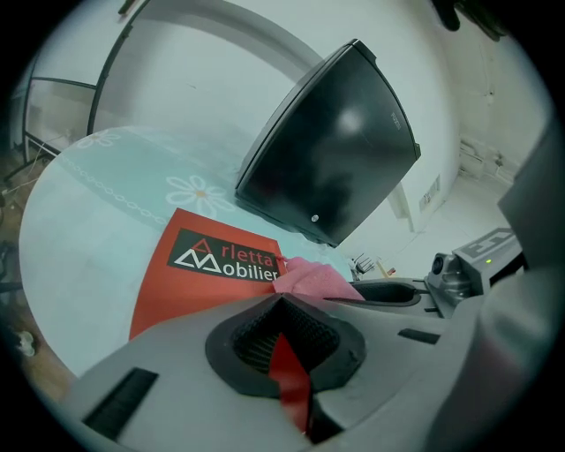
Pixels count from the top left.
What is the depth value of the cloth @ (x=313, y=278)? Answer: Approximately 12.4 cm.
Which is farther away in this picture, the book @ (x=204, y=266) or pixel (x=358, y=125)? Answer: Pixel (x=358, y=125) is the more distant one.
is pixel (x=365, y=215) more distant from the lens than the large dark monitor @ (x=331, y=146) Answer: Yes
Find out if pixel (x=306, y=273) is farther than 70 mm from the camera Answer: Yes
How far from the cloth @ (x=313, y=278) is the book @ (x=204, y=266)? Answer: Roughly 11.0 cm in a straight line.
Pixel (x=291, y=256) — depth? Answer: Depth: 29.5 cm.
